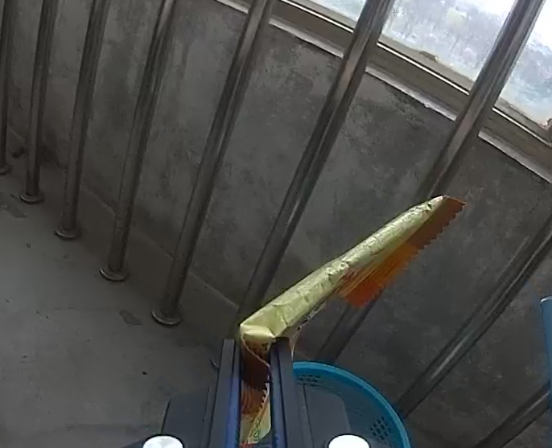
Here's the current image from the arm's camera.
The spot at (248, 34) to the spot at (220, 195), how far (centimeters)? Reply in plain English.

The spot at (220, 195) lies at a distance from the spot at (248, 34) of about 36.7 centimeters.

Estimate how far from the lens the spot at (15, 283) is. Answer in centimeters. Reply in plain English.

The distance from the camera to the spot at (15, 283) is 84.2 centimeters.

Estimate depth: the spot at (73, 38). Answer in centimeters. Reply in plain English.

Seen from the camera, the spot at (73, 38) lies at a depth of 84.7 centimeters.

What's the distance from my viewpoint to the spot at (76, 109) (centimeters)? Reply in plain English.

The spot at (76, 109) is at a depth of 82.1 centimeters.

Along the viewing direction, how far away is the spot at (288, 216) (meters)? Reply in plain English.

The distance between the lens and the spot at (288, 216) is 0.672 meters.

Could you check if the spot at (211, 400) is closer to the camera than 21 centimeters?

yes

